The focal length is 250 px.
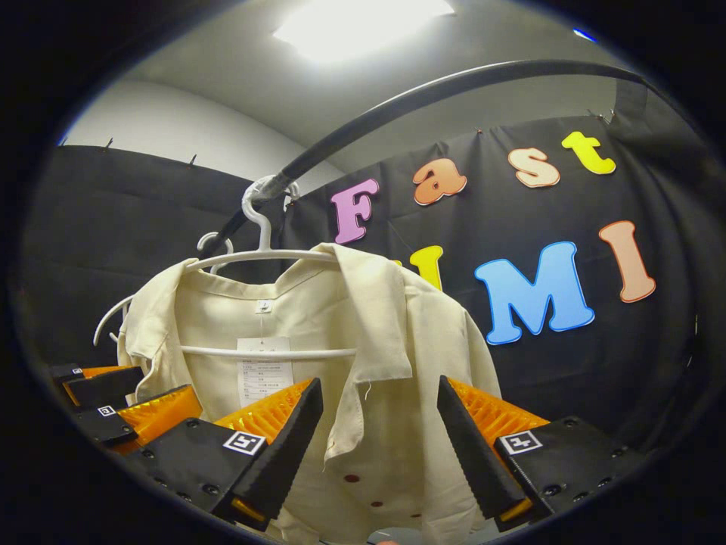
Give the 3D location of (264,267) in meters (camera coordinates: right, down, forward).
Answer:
(-0.501, -0.030, 1.155)

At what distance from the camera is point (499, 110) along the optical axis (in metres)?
1.440

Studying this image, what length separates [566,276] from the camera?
1.756 feet

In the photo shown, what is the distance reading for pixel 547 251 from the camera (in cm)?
58.8

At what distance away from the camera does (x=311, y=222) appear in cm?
121.7

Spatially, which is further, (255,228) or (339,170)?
(339,170)

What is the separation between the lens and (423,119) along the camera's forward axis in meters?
1.732

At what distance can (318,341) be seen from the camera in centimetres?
20.3

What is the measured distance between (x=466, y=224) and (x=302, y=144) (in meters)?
2.084

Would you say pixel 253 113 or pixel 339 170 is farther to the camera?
pixel 339 170

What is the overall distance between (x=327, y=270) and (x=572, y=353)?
721 mm

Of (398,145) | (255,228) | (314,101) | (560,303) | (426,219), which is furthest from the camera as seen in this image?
(398,145)

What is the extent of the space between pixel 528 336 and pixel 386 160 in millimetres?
1039

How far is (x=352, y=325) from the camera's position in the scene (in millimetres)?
204

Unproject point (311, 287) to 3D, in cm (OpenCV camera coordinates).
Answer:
(-4.8, 1.5, 22.1)

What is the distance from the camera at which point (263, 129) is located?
6.087ft

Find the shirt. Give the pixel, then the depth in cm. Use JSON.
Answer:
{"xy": [324, 317], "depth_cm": 21.3}

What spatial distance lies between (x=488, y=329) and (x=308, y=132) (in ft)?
7.634
